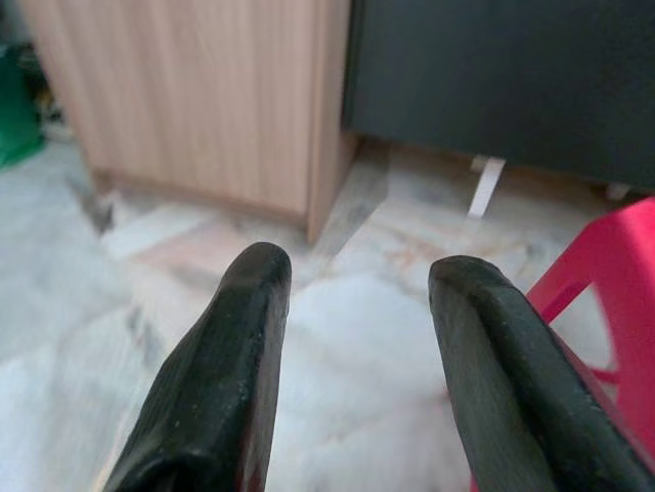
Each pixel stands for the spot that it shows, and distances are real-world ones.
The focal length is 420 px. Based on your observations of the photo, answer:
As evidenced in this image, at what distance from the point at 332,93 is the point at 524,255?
1.937ft

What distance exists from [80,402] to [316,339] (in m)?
0.399

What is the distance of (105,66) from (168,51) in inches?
5.91

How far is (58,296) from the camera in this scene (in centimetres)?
80.2

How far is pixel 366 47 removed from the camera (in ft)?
2.651

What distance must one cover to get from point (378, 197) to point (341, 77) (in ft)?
1.228

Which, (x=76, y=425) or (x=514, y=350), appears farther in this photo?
(x=76, y=425)

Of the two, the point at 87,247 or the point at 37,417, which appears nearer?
the point at 37,417

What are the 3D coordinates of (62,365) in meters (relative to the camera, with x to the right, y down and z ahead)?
(-0.456, 0.206, 0.703)

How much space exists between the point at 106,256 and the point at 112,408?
349 millimetres

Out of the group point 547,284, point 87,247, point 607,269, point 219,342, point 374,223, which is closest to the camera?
point 219,342

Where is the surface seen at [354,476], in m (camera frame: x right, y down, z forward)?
(0.036, 0.342, 0.611)

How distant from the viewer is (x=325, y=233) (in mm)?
999

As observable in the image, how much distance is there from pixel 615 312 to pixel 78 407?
0.737 metres

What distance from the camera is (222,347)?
61 mm

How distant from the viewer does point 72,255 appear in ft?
2.869

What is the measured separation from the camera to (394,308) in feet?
2.776

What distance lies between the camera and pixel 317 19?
64.5cm

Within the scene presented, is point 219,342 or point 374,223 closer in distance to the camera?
point 219,342

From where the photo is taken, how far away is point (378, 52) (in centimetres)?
80.9

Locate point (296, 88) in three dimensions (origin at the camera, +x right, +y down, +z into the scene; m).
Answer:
(-0.060, -0.273, 0.725)

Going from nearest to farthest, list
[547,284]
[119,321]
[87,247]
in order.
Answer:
1. [547,284]
2. [119,321]
3. [87,247]

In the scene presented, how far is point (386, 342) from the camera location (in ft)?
2.578
